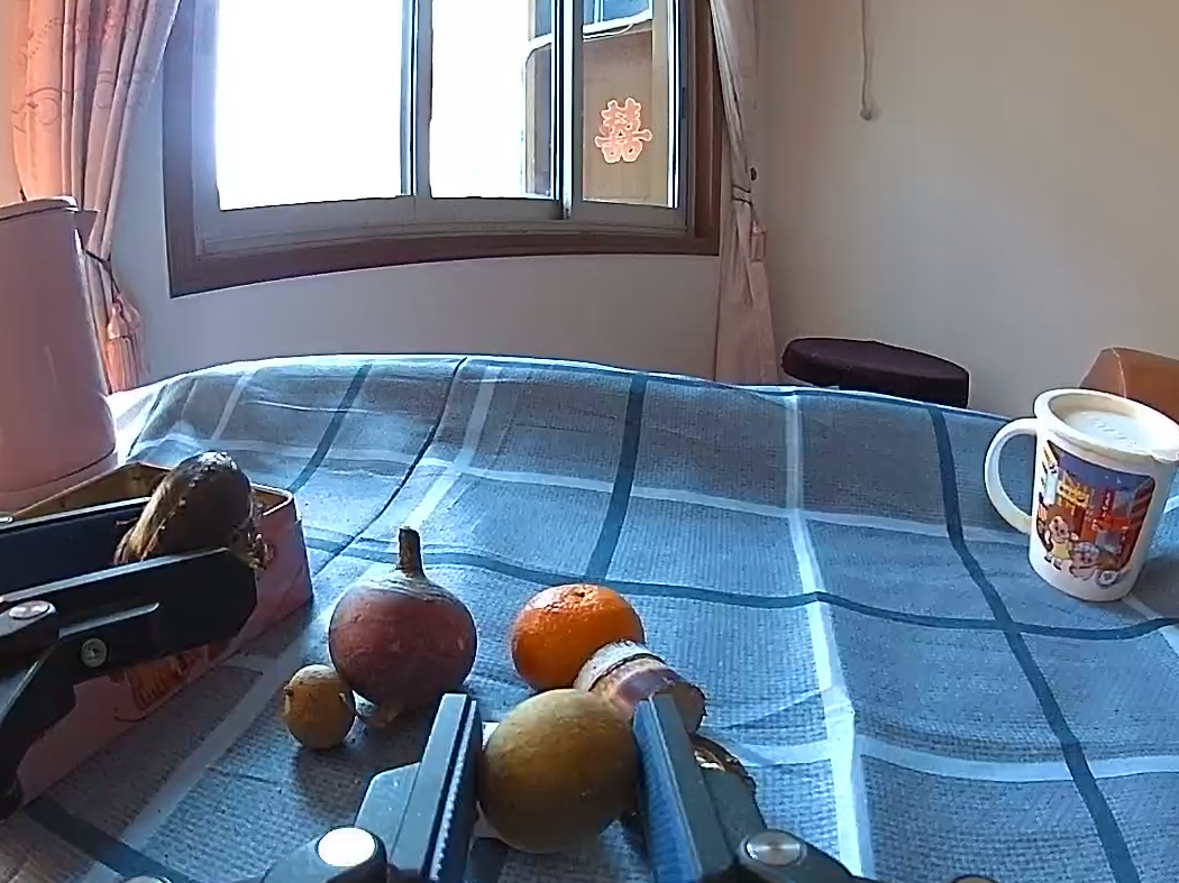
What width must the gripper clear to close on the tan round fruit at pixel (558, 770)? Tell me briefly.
Roughly 28 mm.
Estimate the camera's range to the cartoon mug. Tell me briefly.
It's roughly 257 mm from the lens.
